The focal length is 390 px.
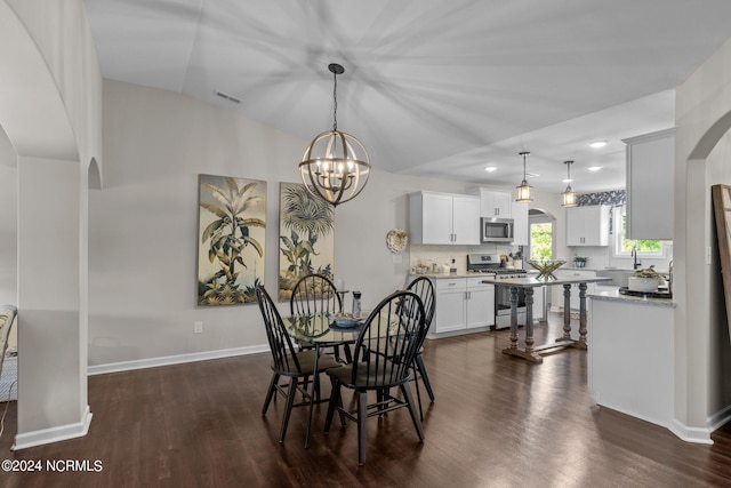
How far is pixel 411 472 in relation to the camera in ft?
7.33

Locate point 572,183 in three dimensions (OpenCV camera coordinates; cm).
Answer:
(360, -105, 674)

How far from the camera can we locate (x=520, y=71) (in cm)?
307

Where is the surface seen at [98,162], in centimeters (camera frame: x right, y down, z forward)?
(-255, -77, 371)

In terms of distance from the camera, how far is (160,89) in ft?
14.2

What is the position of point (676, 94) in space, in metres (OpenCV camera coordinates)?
(2.28, -1.10, 2.84)

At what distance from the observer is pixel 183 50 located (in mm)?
3529

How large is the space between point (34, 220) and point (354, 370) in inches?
93.4

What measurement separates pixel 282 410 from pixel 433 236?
3.65 metres

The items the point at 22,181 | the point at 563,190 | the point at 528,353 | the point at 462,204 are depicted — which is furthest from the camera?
the point at 563,190

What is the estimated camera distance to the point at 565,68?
9.53 feet

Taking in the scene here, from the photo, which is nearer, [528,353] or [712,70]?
[712,70]

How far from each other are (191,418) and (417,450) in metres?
1.72

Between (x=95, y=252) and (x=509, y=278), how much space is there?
512 cm

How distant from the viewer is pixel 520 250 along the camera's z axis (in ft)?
24.7

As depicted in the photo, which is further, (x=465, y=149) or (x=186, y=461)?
(x=465, y=149)

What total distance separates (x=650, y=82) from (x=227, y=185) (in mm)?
4161

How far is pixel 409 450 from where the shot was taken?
97.5 inches

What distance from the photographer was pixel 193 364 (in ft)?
14.3

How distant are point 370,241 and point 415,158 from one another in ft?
4.43

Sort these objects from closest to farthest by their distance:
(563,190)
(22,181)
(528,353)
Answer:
(22,181)
(528,353)
(563,190)

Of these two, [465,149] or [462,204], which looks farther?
[462,204]

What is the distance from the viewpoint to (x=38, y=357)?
8.62 ft
